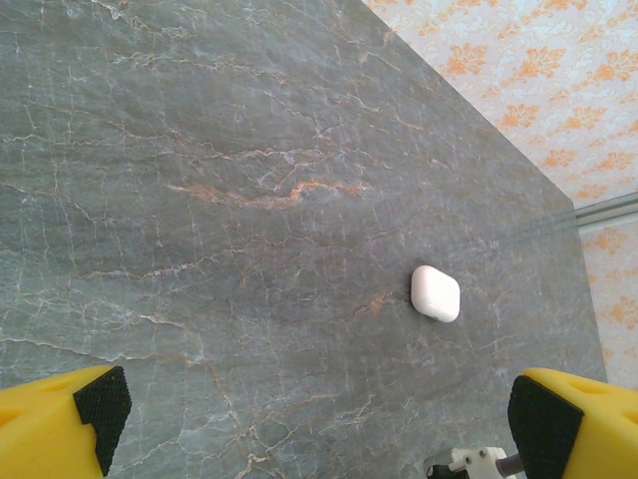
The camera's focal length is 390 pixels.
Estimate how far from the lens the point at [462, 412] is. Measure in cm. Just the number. 36.3
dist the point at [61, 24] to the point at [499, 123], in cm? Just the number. 57.3
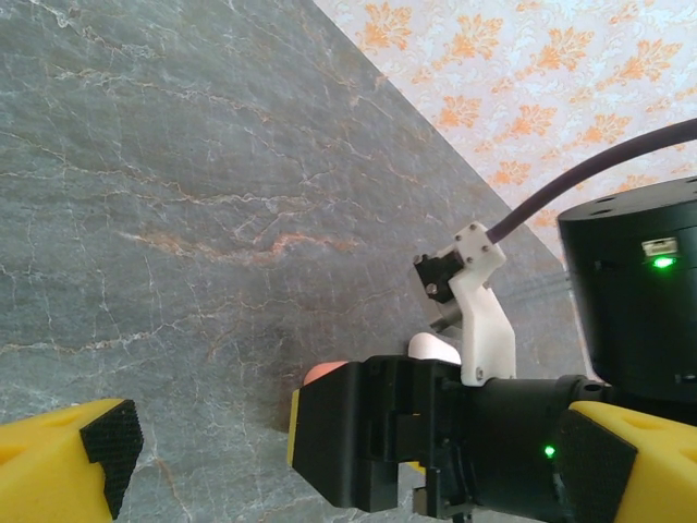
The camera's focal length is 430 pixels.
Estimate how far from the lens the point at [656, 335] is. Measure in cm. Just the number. 12.2
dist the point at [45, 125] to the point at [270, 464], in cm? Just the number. 19.7
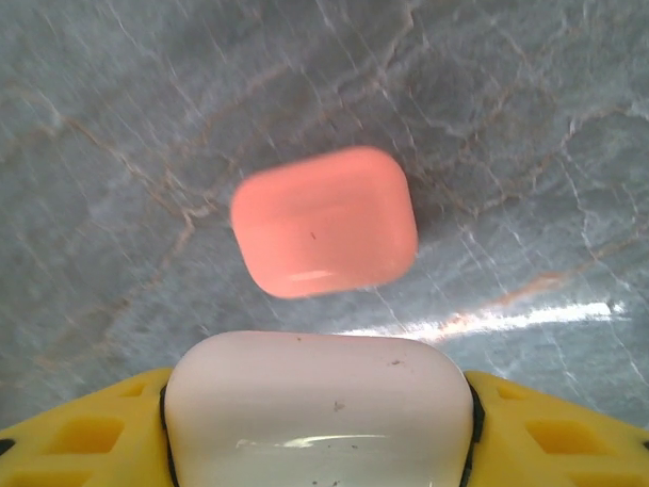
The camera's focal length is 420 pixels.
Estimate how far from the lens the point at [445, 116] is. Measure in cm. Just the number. 12.9
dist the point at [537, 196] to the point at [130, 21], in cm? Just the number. 15.1
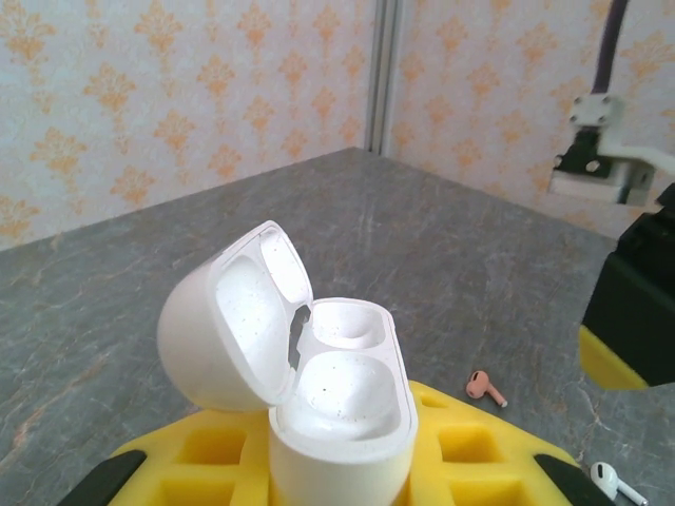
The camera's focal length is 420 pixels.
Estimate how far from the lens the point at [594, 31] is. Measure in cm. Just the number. 55.3
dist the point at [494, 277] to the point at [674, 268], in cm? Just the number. 30.8
